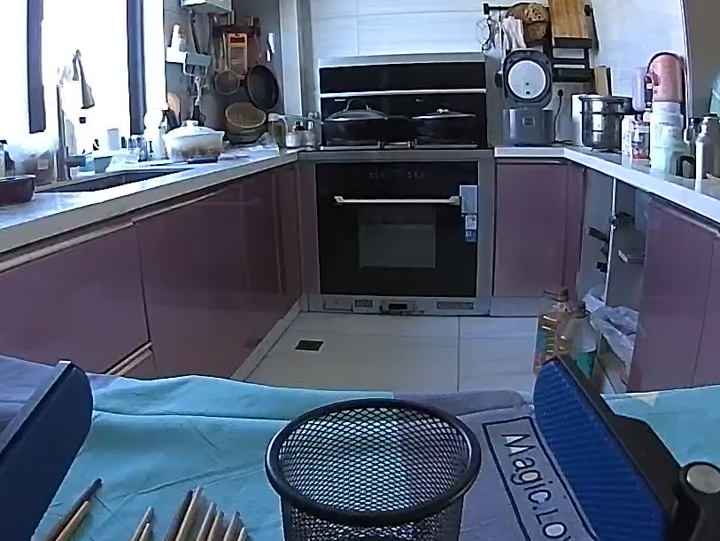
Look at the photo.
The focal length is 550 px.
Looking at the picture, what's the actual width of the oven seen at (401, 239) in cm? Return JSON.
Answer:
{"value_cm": 86}
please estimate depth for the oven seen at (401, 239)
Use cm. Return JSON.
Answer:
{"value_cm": 249}
